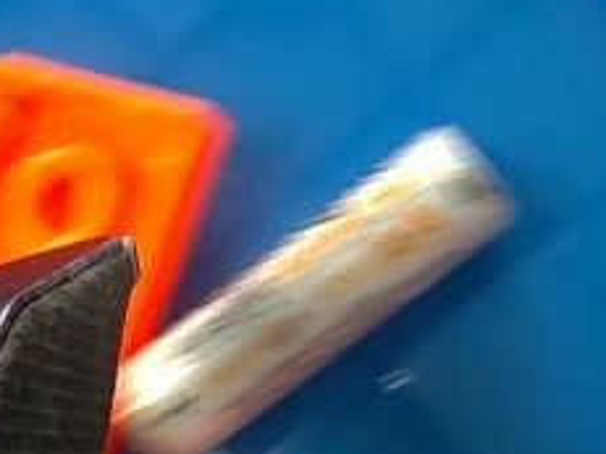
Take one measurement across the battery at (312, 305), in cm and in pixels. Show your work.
True size ~ 1.4 cm
Edge pixels: (272, 253), (346, 349)
Size in the image = sqrt((346 - 272)**2 + (349 - 253)**2) = 121 px
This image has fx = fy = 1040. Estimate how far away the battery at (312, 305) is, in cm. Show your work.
Depth = focal length * true size / size in the image = 1040 * 1.4 / 121 = 12.0 cm
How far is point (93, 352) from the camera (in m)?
0.090
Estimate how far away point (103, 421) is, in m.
0.091
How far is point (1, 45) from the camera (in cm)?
15.0
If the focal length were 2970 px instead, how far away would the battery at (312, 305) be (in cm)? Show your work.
Depth = focal length * true size / size in the image = 2970 * 1.4 / 121 = 34.4 cm
